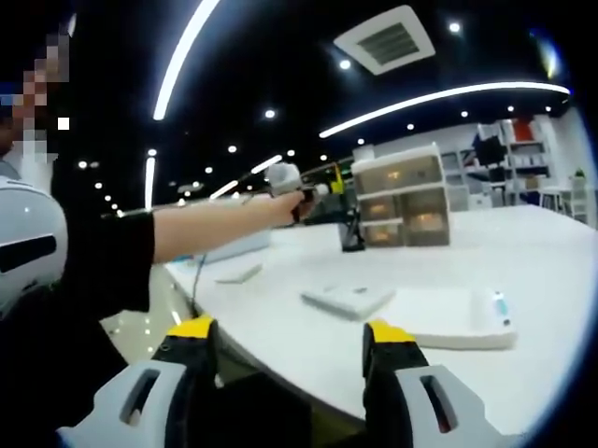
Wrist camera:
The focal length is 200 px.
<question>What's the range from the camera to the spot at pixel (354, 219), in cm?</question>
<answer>51.4 cm.</answer>
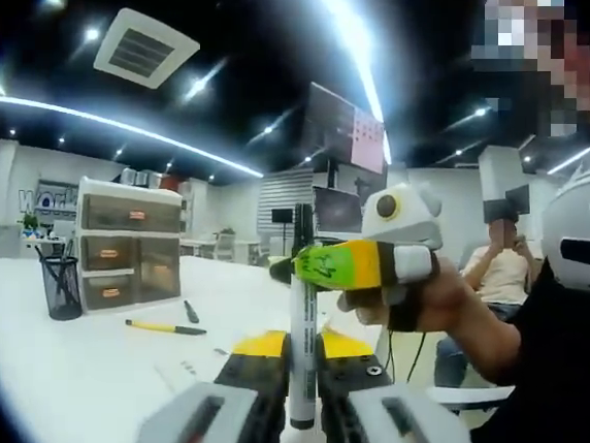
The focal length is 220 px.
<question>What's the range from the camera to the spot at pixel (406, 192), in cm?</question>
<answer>18.5 cm.</answer>
